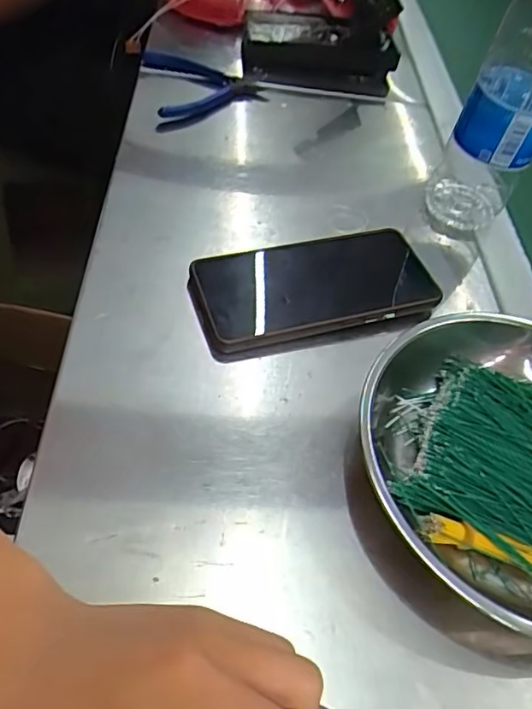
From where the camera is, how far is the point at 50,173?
93.8cm

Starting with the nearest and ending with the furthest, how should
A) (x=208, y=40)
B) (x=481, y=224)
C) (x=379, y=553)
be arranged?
(x=379, y=553) < (x=481, y=224) < (x=208, y=40)

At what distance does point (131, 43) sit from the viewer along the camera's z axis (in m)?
0.642

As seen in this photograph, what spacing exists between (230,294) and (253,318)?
0.078ft

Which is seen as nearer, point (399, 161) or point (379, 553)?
point (379, 553)

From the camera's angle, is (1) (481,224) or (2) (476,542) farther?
(1) (481,224)

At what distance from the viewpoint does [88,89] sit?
86.1cm

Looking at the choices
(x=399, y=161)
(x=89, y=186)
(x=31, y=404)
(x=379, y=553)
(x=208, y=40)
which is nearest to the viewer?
(x=379, y=553)

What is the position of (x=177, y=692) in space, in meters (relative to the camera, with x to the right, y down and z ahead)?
(-0.028, 0.108, 0.180)

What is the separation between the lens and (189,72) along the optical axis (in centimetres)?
56.9

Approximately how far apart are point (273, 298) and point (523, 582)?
22.0cm

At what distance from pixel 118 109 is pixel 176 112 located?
410 mm

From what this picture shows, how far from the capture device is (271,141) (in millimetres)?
641

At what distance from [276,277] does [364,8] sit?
0.412 metres

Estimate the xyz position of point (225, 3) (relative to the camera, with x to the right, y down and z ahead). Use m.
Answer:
(-0.044, -0.381, 0.612)

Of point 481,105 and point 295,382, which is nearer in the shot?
point 295,382

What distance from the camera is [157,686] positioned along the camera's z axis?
17.7cm

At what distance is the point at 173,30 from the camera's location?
0.648 m

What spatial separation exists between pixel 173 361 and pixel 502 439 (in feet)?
0.651

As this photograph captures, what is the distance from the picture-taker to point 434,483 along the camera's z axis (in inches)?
11.99

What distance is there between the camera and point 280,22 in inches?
24.16

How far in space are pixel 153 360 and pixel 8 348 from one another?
65.3 centimetres

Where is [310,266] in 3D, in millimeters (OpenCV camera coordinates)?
(31, -62, 393)
